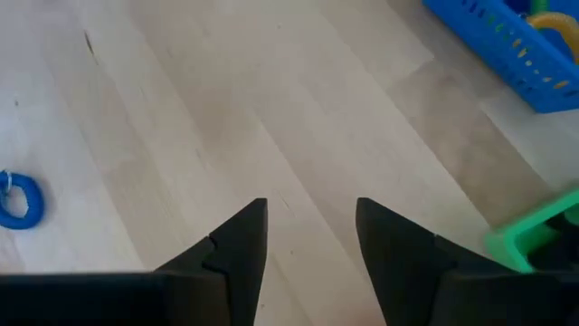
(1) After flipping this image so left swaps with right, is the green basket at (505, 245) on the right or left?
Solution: left
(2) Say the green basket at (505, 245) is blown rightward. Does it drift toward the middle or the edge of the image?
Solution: the edge
